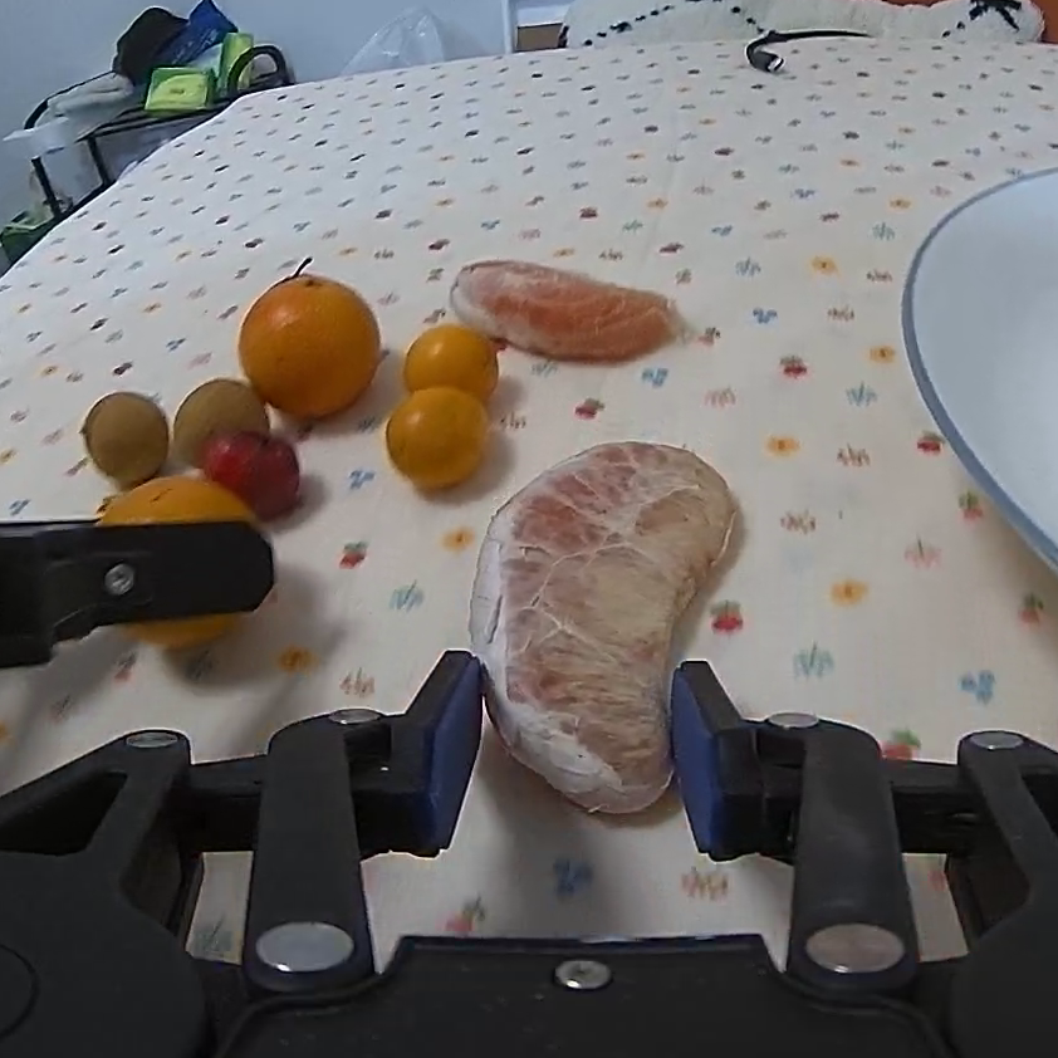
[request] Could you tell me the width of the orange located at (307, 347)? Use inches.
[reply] 1.5
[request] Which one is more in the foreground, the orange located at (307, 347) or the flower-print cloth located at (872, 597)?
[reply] flower-print cloth
